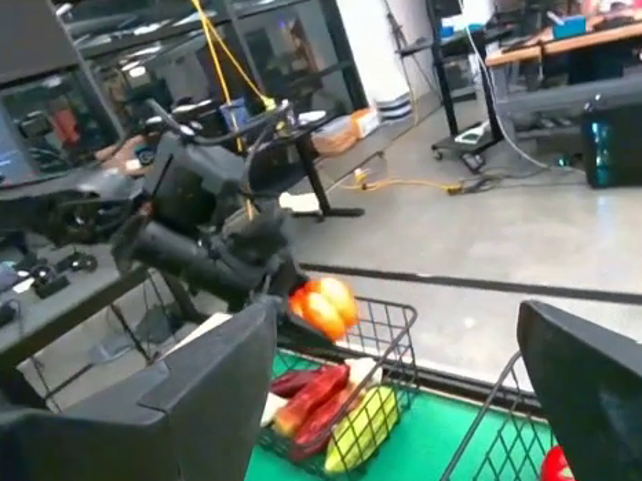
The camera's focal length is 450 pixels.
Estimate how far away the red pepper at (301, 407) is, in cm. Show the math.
Real span ≈ 12.7 cm
Endpoints: (276, 431), (347, 365)
Span in the image = √((347 − 276)² + (431 − 365)²) = 97 px
Distance from the camera = focal length × real span ÷ span in the image = 450 × 12.7 ÷ 97 = 58.9 cm
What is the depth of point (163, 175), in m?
0.389
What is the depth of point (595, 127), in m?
2.679
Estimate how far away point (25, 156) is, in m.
0.860
